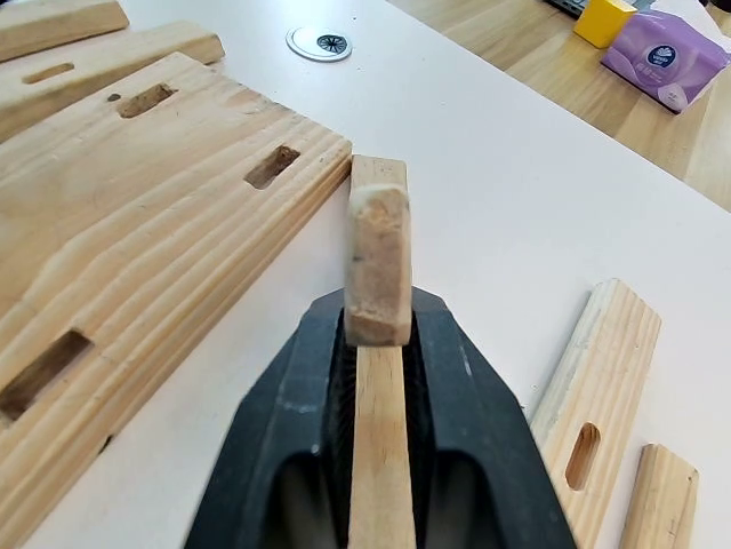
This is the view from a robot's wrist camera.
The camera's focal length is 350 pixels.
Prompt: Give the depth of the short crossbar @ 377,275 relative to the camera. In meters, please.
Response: 0.068 m.

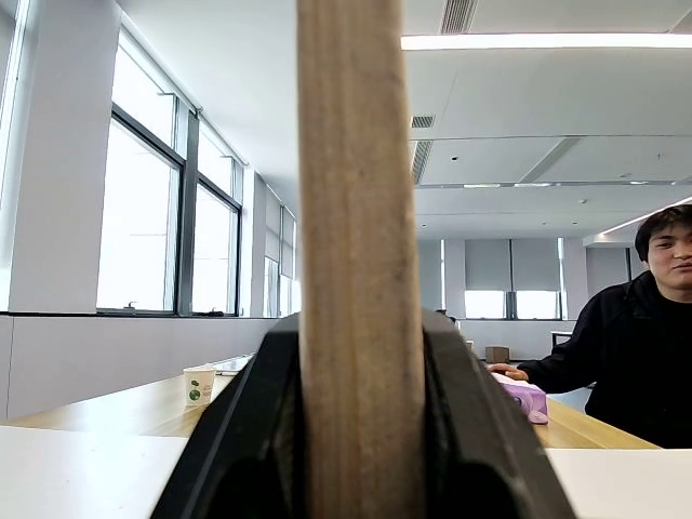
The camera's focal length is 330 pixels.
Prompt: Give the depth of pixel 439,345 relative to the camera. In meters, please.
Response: 0.068 m.

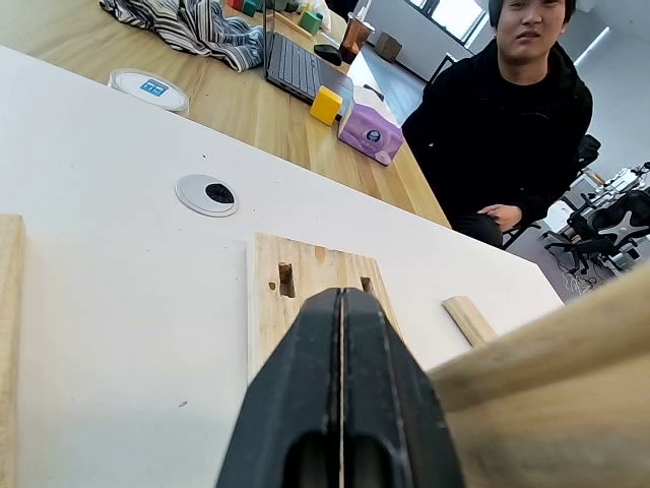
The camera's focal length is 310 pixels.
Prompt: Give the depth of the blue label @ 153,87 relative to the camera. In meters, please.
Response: 0.410 m.

